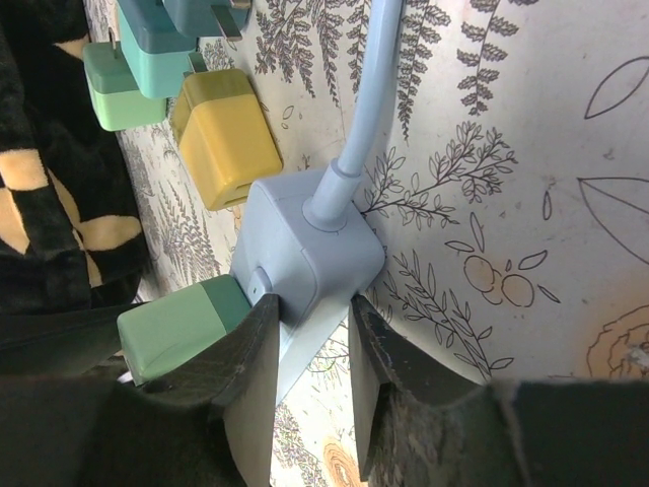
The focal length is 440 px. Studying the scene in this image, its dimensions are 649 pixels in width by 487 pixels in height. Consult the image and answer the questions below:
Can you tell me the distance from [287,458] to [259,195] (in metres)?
0.212

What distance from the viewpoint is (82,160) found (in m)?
0.424

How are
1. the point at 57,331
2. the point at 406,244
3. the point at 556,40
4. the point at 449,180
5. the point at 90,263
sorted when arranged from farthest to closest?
the point at 90,263
the point at 57,331
the point at 406,244
the point at 449,180
the point at 556,40

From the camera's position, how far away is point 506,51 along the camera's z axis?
0.087 m

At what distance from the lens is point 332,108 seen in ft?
0.456

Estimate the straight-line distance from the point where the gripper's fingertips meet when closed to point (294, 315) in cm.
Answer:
1.2

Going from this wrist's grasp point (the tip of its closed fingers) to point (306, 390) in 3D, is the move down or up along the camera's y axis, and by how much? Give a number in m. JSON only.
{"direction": "down", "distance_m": 0.055}

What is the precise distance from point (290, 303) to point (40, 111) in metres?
0.387

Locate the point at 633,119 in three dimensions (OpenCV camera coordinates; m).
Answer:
(0.051, -0.021, 0.073)

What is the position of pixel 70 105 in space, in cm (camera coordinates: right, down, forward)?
(-24.7, -13.4, 42.1)

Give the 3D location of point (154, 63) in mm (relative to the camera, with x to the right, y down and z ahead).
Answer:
(-79, -84, 203)

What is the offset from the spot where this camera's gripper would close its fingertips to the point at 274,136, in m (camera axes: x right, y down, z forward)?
(-0.017, -0.062, 0.025)

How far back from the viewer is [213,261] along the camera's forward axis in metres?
0.293

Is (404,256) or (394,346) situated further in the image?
(404,256)

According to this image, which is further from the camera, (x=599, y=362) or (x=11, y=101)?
(x=11, y=101)

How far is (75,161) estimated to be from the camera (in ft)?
1.370

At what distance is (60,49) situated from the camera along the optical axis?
0.394 metres

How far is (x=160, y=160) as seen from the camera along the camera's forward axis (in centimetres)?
33.1

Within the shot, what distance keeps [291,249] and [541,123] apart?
7.2 cm

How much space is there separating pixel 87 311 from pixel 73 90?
1.128 feet

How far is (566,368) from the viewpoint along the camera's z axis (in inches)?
3.79

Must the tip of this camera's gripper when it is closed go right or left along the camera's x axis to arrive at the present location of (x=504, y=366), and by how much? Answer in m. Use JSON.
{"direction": "right", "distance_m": 0.048}

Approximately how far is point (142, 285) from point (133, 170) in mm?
228

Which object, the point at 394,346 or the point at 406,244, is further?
the point at 406,244

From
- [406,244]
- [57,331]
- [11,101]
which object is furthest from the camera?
[11,101]

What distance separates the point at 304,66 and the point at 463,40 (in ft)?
0.208

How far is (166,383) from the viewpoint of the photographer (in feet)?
0.240
